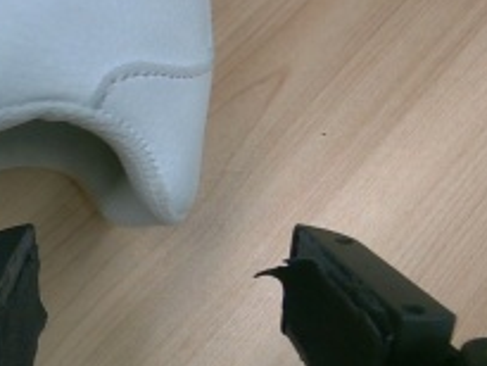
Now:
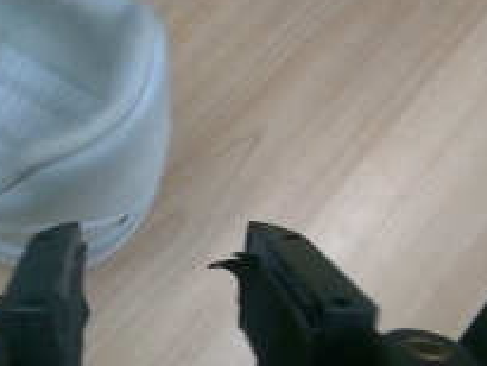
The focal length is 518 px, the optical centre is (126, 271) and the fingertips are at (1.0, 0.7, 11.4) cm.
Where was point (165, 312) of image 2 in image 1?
[163, 291]
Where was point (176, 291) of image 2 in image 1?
[179, 265]
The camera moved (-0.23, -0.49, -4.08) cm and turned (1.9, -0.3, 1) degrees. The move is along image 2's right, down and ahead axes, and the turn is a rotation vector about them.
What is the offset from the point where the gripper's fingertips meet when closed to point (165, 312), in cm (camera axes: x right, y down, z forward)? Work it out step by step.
Match in image 1: (163, 291)
Lens distortion: small
Corrected for the turn = (163, 291) rotated by (-1.9, 0.3, -1) degrees = (166, 308)
Parallax in y = 308 - 312 = -4 px, too small to triangulate
Depth ≈ 20.9 cm
Right of the camera = (x - centre x) · depth / focal length = (165 - 126) · 20.9 / 518 = 1.6 cm
Down from the camera = (y - centre y) · depth / focal length = (312 - 271) · 20.9 / 518 = 1.7 cm
Offset = (right, down, depth) - fingertips = (1.6, 1.7, 20.9) - (1.0, 0.7, 11.4) = (0.6, 1.0, 9.5) cm
Would closing now pinch that exact spot? no
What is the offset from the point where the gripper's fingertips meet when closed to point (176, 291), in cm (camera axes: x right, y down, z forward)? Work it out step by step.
Match in image 1: (179, 265)
Lens distortion: small
Corrected for the turn = (179, 265) rotated by (-1.9, 0.3, -1) degrees = (182, 281)
Parallax in y = 281 - 291 = -10 px
Pixels from centre = 281 - 271 = 10 px
Depth = (focal length · move down - pixels from centre · move ahead) / parallax = (518 · (-0.49) - 10 · (-4.08)) / (-10) = (-253.82 - (-40.8)) / (-10) = -213.02 / (-10) = 21.3 cm
Right of the camera = (x - centre x) · depth / focal length = (176 - 126) · 21.3 / 518 = 2.1 cm
Down from the camera = (y - centre y) · depth / focal length = (291 - 271) · 21.3 / 518 = 0.8 cm
Offset = (right, down, depth) - fingertips = (2.1, 0.8, 21.3) - (1.0, 0.7, 11.4) = (1.1, 0.1, 9.9) cm
Would closing now pinch that exact spot? no
